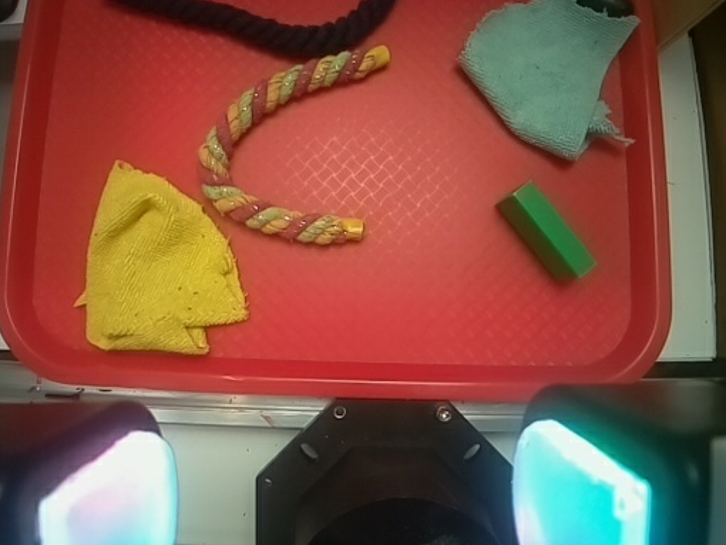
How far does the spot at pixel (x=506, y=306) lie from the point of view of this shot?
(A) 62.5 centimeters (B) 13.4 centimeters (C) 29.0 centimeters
(C) 29.0 centimeters
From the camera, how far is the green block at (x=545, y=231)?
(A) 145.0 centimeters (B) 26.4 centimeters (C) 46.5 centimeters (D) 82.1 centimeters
(B) 26.4 centimeters
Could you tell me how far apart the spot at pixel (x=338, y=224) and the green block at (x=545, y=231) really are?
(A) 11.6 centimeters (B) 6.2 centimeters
(A) 11.6 centimeters
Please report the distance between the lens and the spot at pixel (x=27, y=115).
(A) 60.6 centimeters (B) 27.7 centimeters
(B) 27.7 centimeters
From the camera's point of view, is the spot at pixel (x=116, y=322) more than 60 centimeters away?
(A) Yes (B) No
(B) No
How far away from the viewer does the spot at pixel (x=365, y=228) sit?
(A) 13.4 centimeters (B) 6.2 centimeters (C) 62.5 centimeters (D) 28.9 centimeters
(D) 28.9 centimeters
